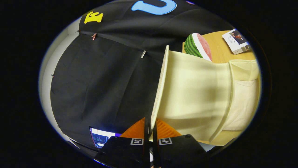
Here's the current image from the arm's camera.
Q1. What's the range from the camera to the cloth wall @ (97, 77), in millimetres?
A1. 568

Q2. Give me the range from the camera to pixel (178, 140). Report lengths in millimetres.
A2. 60

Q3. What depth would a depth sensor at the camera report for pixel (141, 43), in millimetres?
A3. 682

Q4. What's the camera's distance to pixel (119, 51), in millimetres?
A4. 663

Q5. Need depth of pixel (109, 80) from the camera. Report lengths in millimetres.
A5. 615

